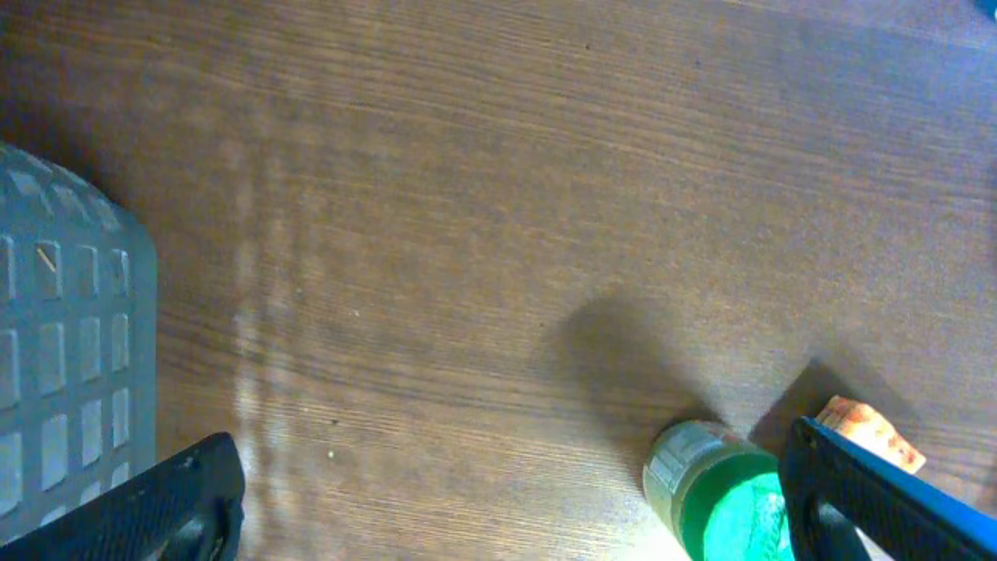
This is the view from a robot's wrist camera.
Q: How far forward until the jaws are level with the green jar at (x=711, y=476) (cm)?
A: Roughly 10.2 cm
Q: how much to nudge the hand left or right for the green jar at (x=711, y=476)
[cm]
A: 10.0 cm right
